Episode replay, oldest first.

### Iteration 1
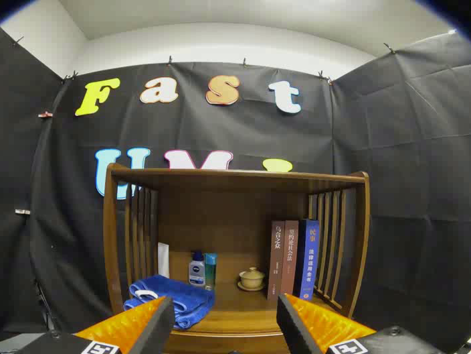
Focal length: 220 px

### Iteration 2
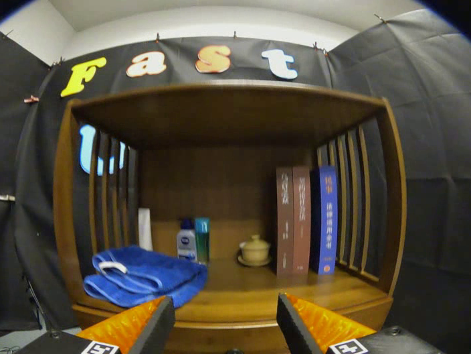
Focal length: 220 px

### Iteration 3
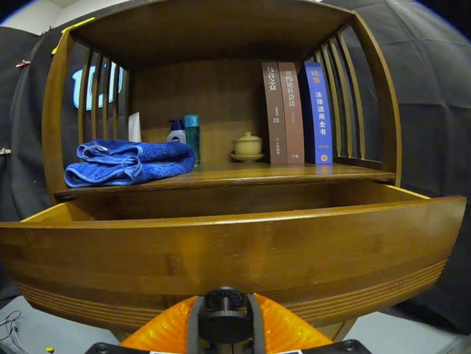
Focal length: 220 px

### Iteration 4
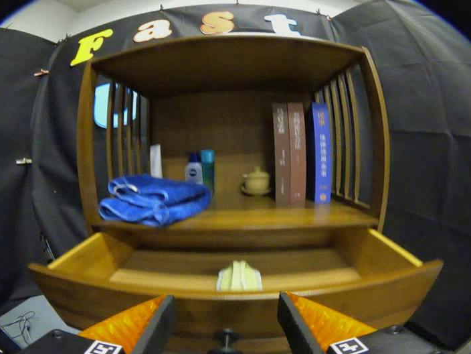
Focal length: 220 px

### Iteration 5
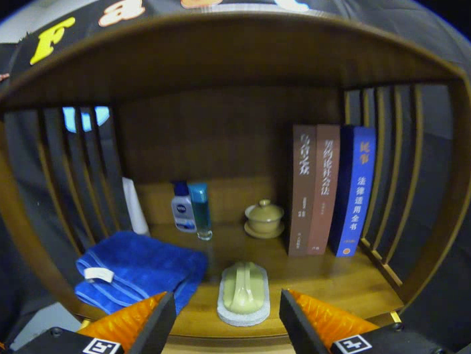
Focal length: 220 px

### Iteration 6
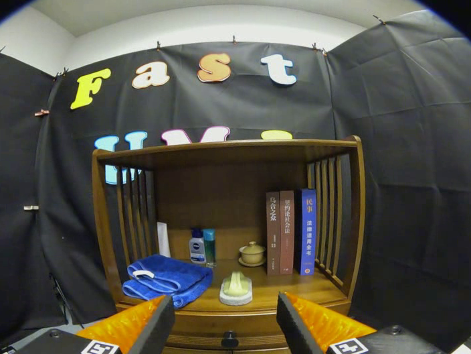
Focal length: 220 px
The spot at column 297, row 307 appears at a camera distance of 10.6 cm.
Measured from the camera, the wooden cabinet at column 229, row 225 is 71.4 cm away.
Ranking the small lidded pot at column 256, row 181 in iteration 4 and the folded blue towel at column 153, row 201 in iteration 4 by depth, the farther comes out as the small lidded pot.
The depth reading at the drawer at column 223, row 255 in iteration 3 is 12.9 cm.
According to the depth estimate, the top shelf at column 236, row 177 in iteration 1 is 42.8 cm from the camera.
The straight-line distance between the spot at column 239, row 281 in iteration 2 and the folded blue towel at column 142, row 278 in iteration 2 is 20.1 cm.
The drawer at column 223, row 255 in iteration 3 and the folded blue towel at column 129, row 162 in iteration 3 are 21.1 cm apart.
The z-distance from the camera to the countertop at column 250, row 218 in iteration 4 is 36.4 cm.
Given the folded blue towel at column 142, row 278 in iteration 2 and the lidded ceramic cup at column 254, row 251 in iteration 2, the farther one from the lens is the lidded ceramic cup.
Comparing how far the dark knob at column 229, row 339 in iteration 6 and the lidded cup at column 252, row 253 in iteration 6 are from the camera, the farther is the lidded cup.
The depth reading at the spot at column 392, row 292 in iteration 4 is 15.3 cm.
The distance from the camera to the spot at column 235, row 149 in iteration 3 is 51.9 cm.
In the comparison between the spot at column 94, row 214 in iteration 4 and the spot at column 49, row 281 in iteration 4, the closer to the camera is the spot at column 49, row 281 in iteration 4.
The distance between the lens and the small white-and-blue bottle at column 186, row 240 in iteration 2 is 52.5 cm.
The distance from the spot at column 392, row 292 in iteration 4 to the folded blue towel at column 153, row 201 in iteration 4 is 38.1 cm.
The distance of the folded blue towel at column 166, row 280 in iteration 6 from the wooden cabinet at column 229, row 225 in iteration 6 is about 33.6 cm.
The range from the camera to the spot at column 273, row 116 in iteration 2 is 39.9 cm.
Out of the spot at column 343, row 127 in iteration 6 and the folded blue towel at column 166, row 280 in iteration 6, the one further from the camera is the spot at column 343, row 127 in iteration 6.
